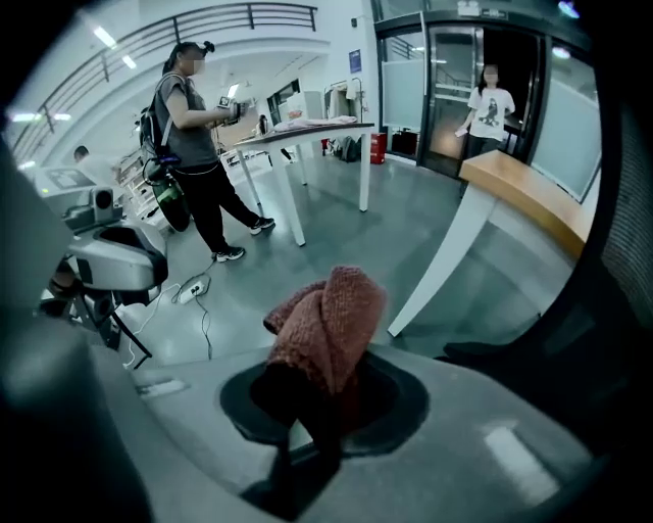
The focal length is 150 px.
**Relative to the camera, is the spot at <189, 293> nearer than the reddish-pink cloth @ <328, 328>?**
No.

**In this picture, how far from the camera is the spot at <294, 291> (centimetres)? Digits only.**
92.0

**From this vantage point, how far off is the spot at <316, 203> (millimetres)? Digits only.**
1582

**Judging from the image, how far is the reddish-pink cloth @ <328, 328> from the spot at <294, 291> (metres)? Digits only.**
0.887

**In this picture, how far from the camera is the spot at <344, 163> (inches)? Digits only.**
96.8

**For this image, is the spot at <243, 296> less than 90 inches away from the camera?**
Yes.

